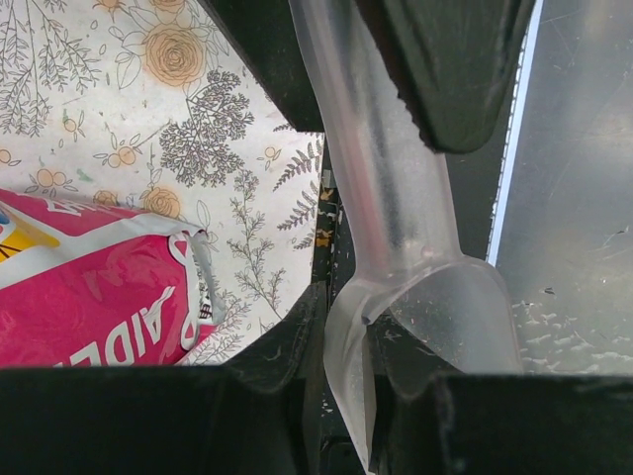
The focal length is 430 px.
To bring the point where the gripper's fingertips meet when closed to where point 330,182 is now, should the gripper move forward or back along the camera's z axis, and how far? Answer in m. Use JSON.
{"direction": "forward", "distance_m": 0.171}

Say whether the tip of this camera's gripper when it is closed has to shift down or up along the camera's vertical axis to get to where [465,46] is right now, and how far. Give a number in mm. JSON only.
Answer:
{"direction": "up", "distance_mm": 50}

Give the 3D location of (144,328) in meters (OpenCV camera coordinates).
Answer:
(-0.095, 0.050, 0.242)

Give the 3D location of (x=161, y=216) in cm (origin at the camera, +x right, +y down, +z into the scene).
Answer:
(-11.4, -1.6, 32.6)

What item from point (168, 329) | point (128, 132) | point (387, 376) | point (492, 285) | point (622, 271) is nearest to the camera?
point (387, 376)

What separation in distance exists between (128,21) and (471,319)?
299 millimetres

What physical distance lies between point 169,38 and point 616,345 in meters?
0.433

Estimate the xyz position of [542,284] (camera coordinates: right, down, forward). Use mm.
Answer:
(187, 39, 336)

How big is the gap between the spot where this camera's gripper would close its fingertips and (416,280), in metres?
0.048

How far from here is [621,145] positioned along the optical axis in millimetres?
310

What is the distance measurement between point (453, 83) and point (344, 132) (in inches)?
1.36

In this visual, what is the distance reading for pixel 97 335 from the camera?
0.215 metres

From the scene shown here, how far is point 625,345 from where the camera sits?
0.350 m

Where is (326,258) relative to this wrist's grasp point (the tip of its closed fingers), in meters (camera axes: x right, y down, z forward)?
(-0.001, -0.004, 0.185)

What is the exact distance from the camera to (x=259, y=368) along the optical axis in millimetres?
78

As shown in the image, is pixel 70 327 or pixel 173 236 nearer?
pixel 70 327

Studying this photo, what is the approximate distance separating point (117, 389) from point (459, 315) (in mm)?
100

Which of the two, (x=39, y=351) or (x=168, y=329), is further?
(x=168, y=329)

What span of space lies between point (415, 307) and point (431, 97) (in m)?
0.060

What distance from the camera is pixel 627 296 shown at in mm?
339

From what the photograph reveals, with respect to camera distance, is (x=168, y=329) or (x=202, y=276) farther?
(x=202, y=276)

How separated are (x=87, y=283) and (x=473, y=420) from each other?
0.226m

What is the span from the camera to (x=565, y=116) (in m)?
0.306

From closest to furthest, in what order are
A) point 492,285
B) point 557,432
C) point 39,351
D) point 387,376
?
point 557,432
point 387,376
point 492,285
point 39,351

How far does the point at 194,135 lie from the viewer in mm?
313

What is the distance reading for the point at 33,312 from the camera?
0.193 meters

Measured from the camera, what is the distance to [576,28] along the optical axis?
0.292m
